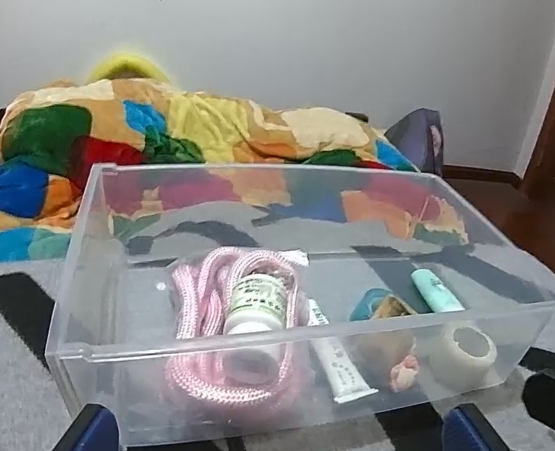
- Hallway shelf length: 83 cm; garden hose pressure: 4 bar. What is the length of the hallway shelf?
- 83 cm
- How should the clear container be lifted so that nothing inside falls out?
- Keep it level and upright
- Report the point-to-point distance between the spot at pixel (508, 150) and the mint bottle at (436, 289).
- 2404mm.
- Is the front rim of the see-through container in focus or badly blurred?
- In focus
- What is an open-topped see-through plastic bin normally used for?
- Storing and organising small items
